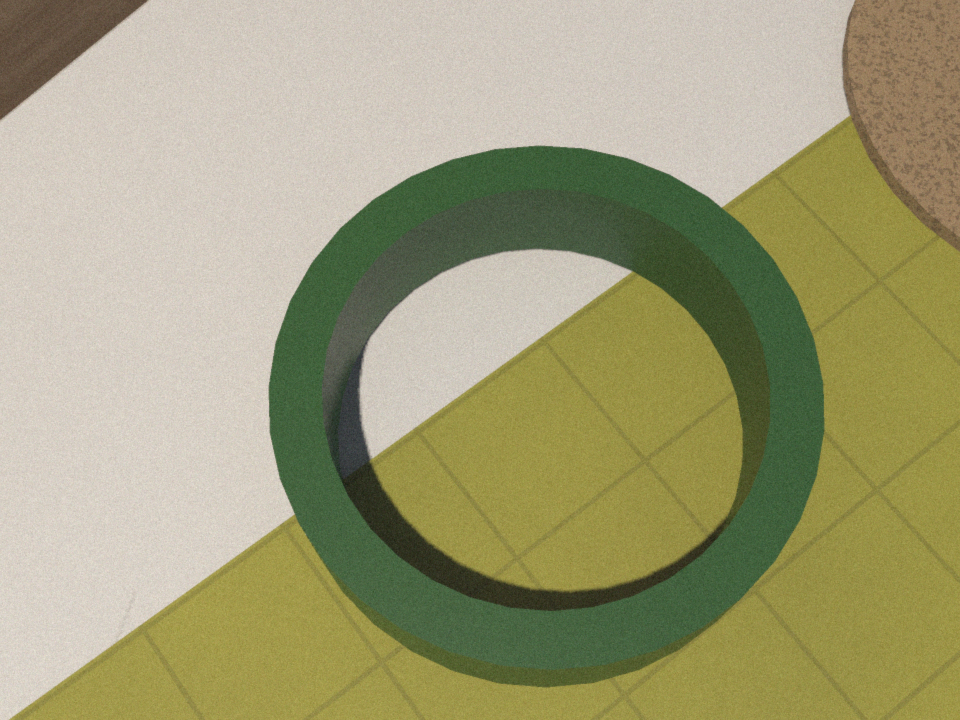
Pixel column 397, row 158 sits 9.9 inches from the camera.
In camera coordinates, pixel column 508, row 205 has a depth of 8.8 inches.
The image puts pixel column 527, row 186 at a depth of 8.7 inches.
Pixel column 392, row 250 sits 8.6 inches from the camera.
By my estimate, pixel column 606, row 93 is 10.1 inches from the camera.
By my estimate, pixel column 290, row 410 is 8.1 inches from the camera.
